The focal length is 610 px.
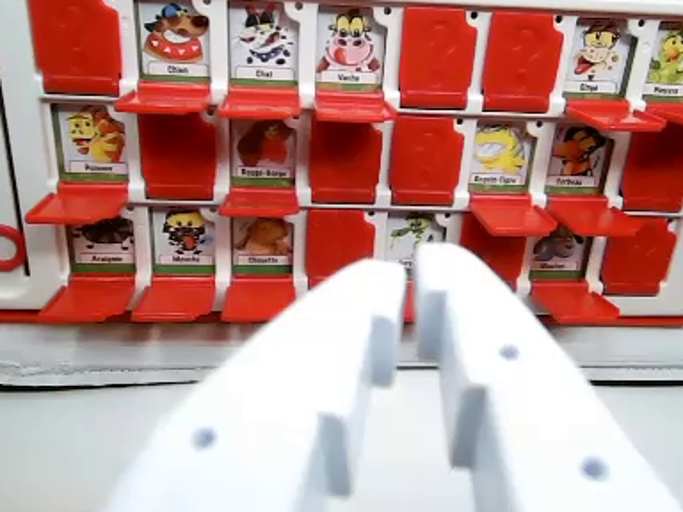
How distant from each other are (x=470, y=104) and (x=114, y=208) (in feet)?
0.46

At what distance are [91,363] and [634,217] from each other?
22.9cm

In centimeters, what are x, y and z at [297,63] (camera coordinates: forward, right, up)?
(22.2, -1.6, 7.2)

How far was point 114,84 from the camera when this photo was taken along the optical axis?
0.22 m

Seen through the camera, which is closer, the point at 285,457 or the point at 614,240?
the point at 285,457

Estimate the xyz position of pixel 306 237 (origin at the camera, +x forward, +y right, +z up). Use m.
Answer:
(0.251, -0.014, 0.008)

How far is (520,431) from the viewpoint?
0.07 metres

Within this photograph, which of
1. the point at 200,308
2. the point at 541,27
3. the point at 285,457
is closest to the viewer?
the point at 285,457

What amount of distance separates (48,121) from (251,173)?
3.00 inches

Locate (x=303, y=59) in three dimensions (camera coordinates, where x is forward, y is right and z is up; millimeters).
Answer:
(221, -14, 73)

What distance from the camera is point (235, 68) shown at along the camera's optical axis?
0.22m

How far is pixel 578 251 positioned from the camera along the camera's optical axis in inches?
10.66

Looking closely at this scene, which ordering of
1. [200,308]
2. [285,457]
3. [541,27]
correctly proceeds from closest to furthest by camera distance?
[285,457] < [541,27] < [200,308]

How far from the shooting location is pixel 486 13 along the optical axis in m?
0.22

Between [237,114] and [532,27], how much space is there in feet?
0.36

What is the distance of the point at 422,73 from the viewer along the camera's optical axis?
0.22 meters

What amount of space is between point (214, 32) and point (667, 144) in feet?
0.59

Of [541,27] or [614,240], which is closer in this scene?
[541,27]

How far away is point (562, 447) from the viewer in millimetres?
65

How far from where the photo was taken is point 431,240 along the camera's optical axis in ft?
0.87

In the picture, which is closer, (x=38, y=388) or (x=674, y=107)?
(x=674, y=107)

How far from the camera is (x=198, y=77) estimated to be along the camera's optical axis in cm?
22.3

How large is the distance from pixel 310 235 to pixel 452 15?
0.10 m
